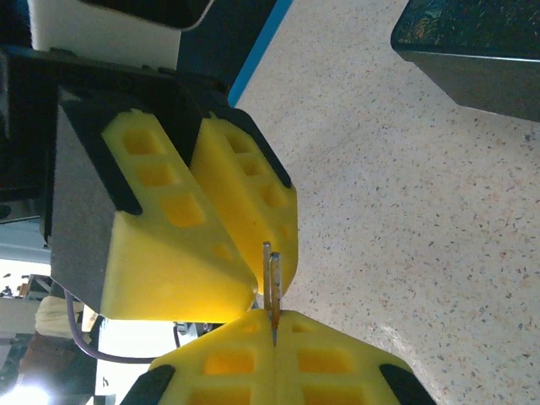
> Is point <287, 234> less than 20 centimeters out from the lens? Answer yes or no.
Yes.
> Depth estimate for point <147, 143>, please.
9.5 centimeters.
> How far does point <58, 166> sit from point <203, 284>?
5.0 centimeters.
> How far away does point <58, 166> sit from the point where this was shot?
8.7 centimeters.
